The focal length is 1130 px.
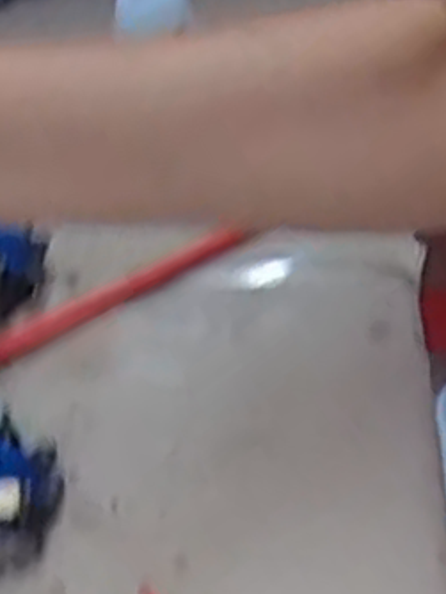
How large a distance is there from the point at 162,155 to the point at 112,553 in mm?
145

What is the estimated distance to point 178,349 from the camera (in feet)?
1.439

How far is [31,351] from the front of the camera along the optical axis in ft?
1.475

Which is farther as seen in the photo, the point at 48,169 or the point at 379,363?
the point at 379,363

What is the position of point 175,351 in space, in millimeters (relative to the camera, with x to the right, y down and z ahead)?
(-18, 20, 438)

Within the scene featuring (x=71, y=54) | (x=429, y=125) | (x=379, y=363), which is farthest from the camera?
(x=379, y=363)

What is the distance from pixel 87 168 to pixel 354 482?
16.0 cm

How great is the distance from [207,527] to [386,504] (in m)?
0.062

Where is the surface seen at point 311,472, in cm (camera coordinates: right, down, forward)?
(3.1, 6.0, 40.9)

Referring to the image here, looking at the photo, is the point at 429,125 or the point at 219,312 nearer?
the point at 429,125

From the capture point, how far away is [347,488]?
40.5 cm

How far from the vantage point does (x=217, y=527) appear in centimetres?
39.5

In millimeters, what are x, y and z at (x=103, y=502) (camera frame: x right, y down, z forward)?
(-41, 69, 401)

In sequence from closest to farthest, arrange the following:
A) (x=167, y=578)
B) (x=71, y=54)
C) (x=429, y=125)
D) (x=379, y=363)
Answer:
(x=71, y=54) → (x=429, y=125) → (x=167, y=578) → (x=379, y=363)

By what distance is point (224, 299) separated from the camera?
455 mm

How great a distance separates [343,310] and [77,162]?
0.563ft

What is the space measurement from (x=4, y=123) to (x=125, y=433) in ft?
0.503

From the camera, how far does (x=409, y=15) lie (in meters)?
0.343

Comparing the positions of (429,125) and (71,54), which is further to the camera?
(429,125)

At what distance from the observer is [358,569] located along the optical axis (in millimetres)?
382

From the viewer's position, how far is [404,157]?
34.5cm

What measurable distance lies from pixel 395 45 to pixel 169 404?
16.1cm

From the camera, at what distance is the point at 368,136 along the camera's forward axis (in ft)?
1.108
